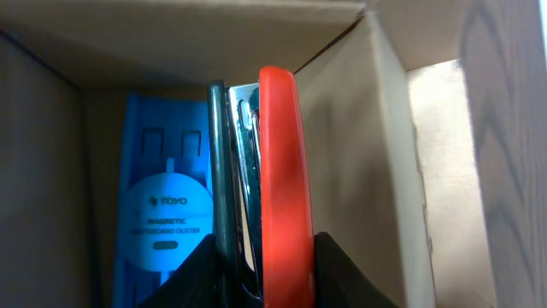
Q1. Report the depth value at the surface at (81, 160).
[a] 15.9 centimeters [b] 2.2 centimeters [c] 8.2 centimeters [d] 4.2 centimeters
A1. [a] 15.9 centimeters

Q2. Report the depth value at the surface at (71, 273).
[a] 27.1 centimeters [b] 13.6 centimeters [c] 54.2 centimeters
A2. [b] 13.6 centimeters

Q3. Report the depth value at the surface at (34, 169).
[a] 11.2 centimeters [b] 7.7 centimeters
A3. [a] 11.2 centimeters

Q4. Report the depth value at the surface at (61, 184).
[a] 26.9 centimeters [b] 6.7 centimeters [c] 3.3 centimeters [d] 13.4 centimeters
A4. [d] 13.4 centimeters

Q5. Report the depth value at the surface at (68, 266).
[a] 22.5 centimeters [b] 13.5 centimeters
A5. [b] 13.5 centimeters

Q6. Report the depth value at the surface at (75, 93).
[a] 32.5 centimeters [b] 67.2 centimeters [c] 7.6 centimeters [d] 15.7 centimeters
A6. [d] 15.7 centimeters

